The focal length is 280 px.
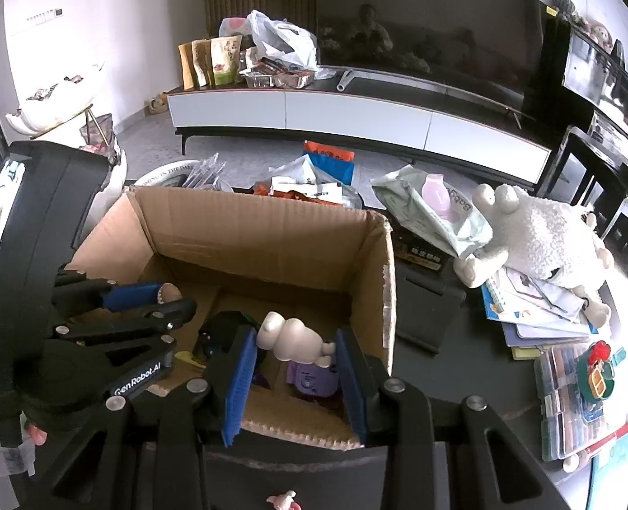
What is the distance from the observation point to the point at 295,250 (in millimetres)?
216

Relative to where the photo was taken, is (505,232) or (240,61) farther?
(240,61)

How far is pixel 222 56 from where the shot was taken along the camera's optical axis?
1.055 metres

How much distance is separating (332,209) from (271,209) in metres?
0.045

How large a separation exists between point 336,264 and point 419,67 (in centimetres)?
137.4

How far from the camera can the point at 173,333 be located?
0.264 m

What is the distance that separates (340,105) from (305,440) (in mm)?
1213

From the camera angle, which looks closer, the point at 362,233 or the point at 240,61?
the point at 362,233

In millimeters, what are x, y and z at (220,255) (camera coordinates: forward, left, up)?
(232, 81, -1)

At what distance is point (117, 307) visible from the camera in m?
0.150

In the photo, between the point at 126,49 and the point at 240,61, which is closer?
the point at 240,61

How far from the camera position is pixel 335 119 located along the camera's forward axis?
1.128m

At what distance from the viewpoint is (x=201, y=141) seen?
1.550m

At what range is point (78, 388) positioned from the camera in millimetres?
69

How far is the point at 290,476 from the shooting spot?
0.190 metres

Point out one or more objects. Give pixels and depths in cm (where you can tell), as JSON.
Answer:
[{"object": "plastic case", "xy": [574, 392]}, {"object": "small pink figurine", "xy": [286, 508]}, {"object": "white plush", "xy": [537, 244]}, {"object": "open cardboard box", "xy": [258, 231], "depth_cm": 21.3}]

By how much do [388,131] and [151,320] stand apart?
1212mm

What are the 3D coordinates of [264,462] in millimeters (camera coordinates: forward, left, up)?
(198, 42, -189)
